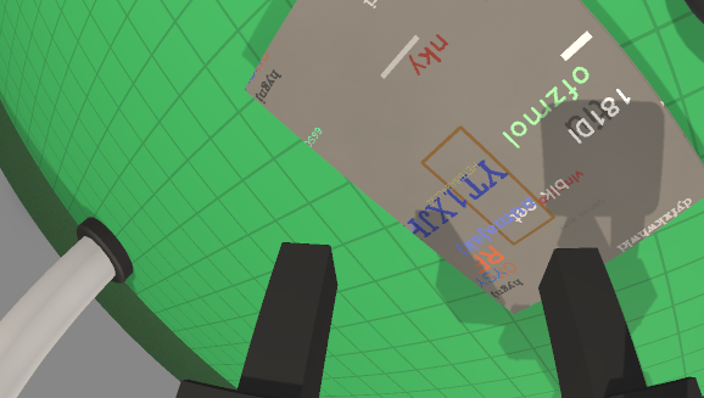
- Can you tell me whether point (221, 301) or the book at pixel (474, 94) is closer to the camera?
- The book at pixel (474, 94)
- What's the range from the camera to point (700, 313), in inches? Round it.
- Approximately 7in
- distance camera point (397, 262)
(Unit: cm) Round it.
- Approximately 25cm
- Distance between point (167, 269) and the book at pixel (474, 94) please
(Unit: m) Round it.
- Approximately 0.36m
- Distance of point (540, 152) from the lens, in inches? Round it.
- Approximately 6in
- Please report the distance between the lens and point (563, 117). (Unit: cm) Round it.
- Approximately 15cm
